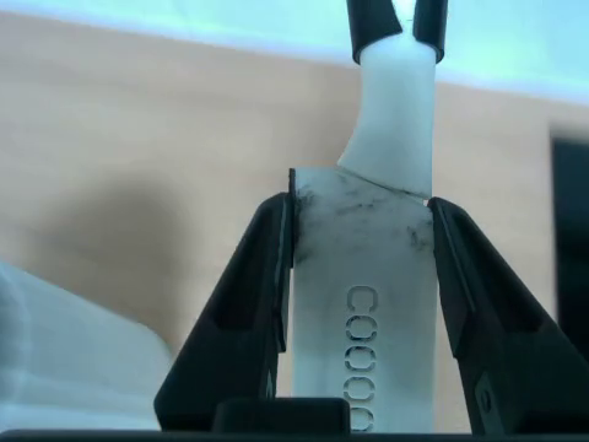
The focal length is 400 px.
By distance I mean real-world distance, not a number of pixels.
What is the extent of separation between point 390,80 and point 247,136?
42.9cm

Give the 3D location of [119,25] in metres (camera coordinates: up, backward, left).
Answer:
(0.303, -0.646, 0.268)

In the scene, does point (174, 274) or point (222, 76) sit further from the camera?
point (222, 76)

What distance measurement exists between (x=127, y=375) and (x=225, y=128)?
13.71 inches

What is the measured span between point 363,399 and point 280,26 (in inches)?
21.13

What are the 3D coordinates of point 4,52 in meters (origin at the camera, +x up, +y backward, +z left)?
(0.268, -0.680, 0.457)

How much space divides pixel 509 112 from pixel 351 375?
531mm

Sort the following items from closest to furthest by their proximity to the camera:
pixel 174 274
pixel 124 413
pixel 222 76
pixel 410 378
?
pixel 410 378 < pixel 124 413 < pixel 174 274 < pixel 222 76

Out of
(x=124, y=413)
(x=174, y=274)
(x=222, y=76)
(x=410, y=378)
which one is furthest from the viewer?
(x=222, y=76)

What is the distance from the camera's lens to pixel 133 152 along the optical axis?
1.791ft

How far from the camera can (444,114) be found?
537 mm

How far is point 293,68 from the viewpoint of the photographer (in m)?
0.58

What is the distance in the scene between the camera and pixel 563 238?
42.8 centimetres

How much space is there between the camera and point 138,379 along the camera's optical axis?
0.31 metres

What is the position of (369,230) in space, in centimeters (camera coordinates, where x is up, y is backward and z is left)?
(-0.3, -12.4, -2.4)

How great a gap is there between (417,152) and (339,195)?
0.03 m

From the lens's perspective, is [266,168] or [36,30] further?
[36,30]

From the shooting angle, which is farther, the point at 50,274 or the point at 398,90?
the point at 50,274

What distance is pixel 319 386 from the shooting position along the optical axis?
12.4cm

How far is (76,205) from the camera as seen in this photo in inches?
20.02

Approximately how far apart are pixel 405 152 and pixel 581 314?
15.23 inches

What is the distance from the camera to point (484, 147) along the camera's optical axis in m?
0.50

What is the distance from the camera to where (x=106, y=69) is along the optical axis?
638mm
